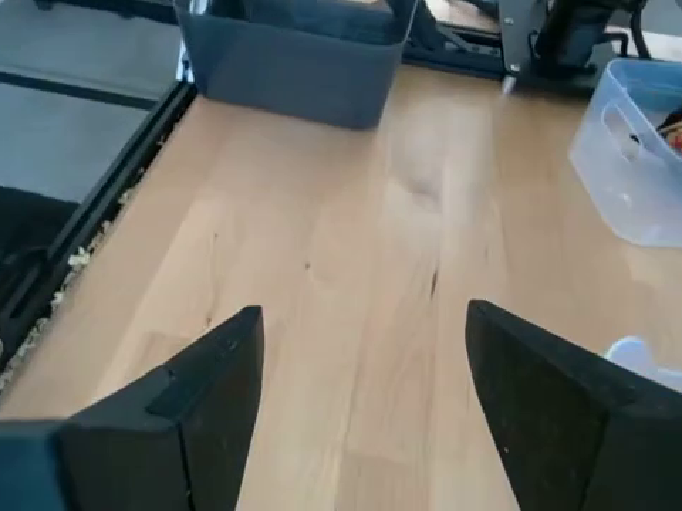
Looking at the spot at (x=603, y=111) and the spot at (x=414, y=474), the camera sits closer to the spot at (x=414, y=474).
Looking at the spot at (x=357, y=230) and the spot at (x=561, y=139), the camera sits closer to the spot at (x=357, y=230).
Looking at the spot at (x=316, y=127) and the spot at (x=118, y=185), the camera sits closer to the spot at (x=118, y=185).
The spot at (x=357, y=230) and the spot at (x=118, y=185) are 18.5 cm apart.
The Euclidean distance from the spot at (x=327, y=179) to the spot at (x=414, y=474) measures 22.8 cm.
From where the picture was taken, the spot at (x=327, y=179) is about 37.7 cm away.
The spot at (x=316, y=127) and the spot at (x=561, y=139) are 23.5 cm apart.
